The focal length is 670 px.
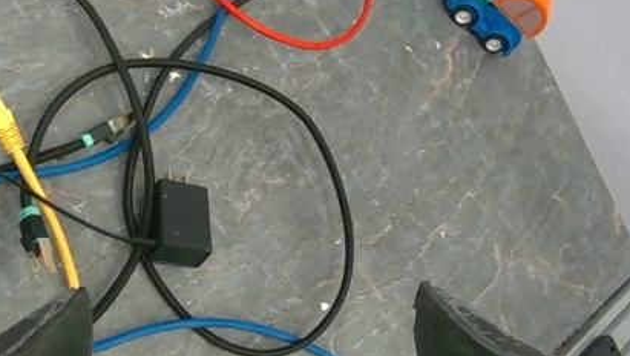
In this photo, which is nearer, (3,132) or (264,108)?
(3,132)

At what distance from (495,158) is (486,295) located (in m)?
0.151

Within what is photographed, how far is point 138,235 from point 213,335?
8.2 cm

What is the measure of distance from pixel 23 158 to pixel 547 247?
52.9cm

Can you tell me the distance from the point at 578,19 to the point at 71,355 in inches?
32.01

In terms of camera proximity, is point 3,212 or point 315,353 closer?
point 3,212

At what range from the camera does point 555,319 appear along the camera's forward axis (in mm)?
666

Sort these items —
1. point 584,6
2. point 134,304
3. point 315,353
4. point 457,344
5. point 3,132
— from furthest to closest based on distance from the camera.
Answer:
point 584,6 → point 315,353 → point 134,304 → point 3,132 → point 457,344

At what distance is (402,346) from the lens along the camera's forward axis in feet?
1.750

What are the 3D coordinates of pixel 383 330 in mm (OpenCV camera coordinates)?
(54, 121, 527)

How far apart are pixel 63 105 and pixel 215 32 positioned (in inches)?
5.40

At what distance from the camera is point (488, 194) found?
2.186ft

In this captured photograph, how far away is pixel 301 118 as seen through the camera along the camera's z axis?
536 mm

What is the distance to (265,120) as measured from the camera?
523mm

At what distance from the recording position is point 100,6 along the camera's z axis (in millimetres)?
465

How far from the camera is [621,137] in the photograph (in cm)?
82.8

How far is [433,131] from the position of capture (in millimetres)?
644

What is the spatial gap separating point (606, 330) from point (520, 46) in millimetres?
329

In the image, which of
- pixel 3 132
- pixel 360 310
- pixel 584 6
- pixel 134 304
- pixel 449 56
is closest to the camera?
pixel 3 132

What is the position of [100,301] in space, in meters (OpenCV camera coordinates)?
(-0.130, 0.075, 0.390)

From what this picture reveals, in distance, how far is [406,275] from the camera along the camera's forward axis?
56.1cm

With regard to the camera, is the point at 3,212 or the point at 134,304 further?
the point at 134,304

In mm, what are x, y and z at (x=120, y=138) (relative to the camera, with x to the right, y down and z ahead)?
(-131, -26, 439)
